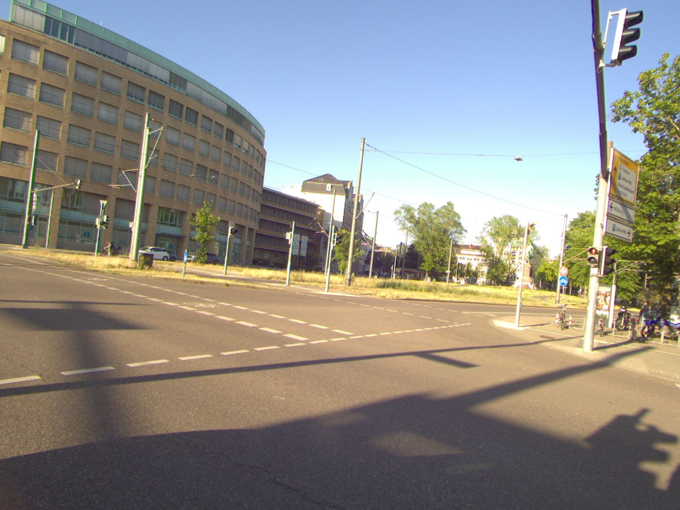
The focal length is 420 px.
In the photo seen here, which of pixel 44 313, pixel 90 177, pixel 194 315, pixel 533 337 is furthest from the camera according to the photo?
pixel 90 177

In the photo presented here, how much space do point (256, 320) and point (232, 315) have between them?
82cm

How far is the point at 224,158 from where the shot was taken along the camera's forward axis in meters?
68.5

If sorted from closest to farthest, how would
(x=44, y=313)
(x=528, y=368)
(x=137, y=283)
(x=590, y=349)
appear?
(x=44, y=313), (x=528, y=368), (x=590, y=349), (x=137, y=283)

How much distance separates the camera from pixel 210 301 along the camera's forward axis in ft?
41.3

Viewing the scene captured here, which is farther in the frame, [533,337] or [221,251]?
[221,251]

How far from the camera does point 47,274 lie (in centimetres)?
1491

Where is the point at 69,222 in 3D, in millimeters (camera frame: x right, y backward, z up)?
(-33990, -55032, 3826)

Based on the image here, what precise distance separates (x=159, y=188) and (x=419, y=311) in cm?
4905

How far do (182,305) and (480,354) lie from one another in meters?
7.50

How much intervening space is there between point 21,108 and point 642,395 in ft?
192

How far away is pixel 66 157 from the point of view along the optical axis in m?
49.8

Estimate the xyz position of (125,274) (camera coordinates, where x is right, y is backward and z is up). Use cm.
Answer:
(-930, -1877, -83)

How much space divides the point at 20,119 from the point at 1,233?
1186cm

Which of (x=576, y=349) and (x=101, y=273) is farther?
(x=101, y=273)

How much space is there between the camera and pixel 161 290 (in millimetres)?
14020

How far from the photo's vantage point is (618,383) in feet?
26.3

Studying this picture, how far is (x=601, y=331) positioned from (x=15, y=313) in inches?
823

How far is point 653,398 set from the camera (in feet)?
22.9

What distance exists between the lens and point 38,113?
157 ft

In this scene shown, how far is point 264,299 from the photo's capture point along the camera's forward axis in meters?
15.4

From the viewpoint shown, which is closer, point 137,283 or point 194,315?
point 194,315

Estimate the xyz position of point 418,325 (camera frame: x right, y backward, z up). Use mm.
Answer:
(2580, -13537, -2228)
